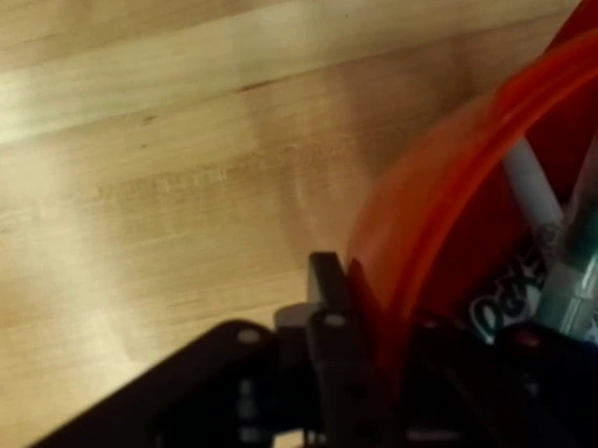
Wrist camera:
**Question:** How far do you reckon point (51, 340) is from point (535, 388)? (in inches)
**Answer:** approximately 8 in

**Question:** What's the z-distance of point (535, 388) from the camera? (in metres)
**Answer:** approximately 0.12 m

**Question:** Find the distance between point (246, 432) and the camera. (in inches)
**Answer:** approximately 5 in

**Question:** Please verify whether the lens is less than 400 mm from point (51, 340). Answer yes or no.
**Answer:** yes

